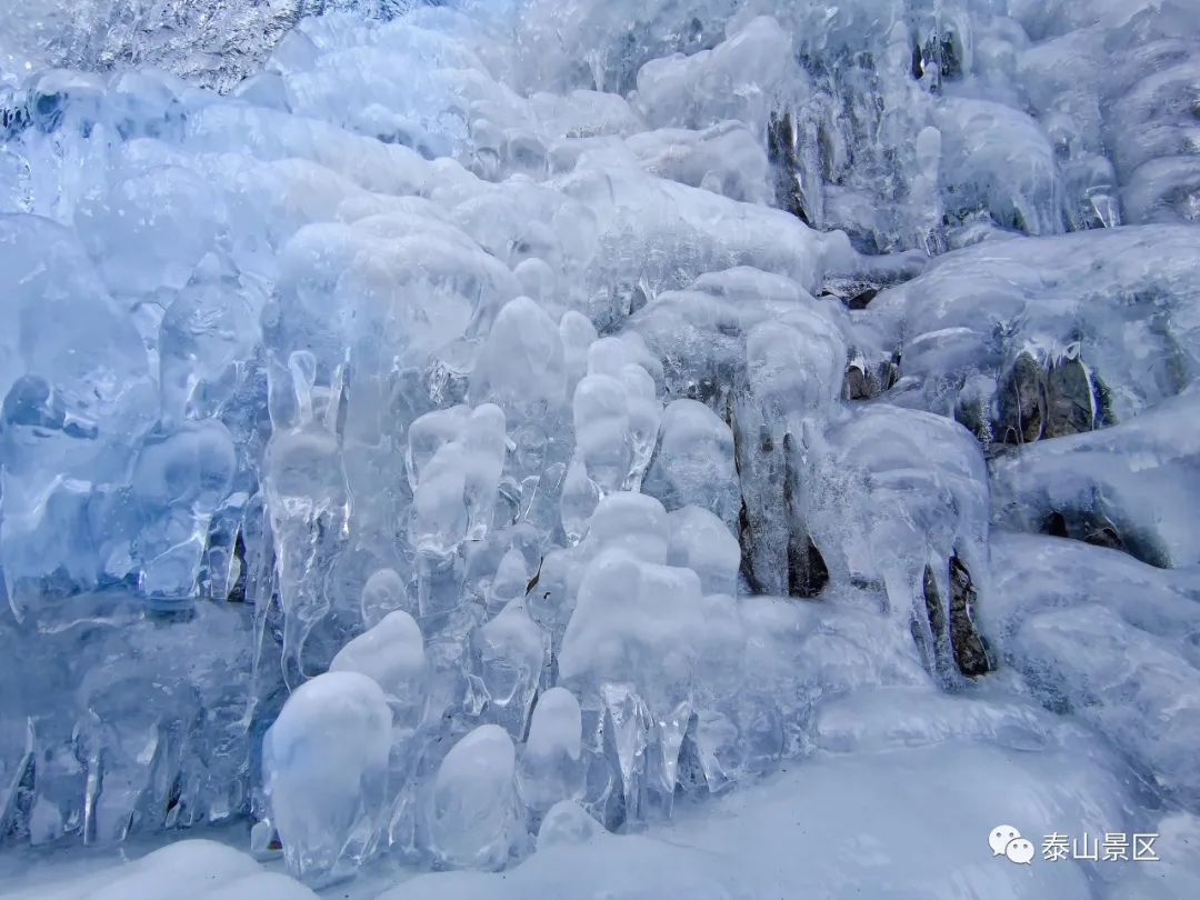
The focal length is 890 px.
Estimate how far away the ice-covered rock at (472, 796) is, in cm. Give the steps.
Edges: (480, 726), (479, 869)
Physical span ≈ 27.8 cm
Span in the image = √((480 − 479)² + (869 − 726)²) = 143 px
Distance = focal length × physical span / span in the image = 890 × 27.8 / 143 = 173.0 cm
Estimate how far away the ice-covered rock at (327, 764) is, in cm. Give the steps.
Edges: (343, 670), (311, 884)
Physical span ≈ 38.8 cm
Span in the image = √((343 − 311)² + (884 − 670)²) = 216 px
Distance = focal length × physical span / span in the image = 890 × 38.8 / 216 = 159.9 cm
